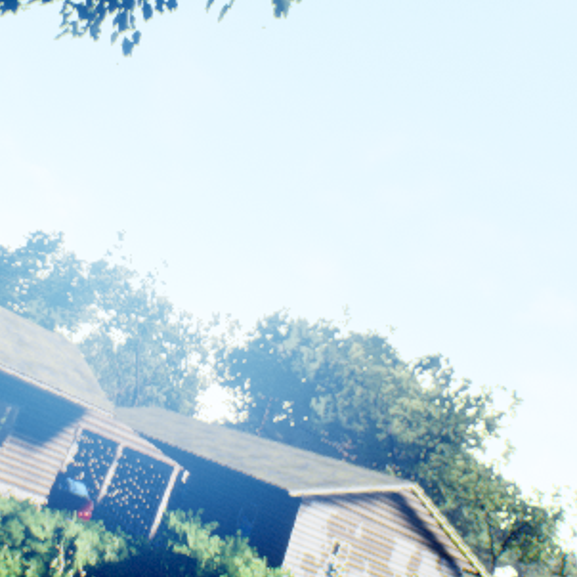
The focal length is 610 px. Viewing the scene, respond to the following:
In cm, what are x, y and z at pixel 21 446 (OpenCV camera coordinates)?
(-905, 530, 1969)

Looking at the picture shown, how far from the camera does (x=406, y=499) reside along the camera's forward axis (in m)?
28.1

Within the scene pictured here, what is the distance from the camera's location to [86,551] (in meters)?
10.7

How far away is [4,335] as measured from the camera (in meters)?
20.8

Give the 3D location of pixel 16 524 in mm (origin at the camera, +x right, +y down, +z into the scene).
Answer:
(-4481, 3833, 9616)

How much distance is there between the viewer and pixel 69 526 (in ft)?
34.3

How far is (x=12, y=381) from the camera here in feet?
63.9

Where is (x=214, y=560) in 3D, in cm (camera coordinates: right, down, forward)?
(-124, 413, 971)

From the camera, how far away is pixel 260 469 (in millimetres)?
26074

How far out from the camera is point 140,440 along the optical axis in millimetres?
22668

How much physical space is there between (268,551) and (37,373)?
11.3 meters

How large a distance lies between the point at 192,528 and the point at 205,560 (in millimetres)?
682

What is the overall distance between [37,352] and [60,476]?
6.48 metres

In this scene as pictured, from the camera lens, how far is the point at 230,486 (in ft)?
89.5

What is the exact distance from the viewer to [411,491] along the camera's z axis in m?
28.4
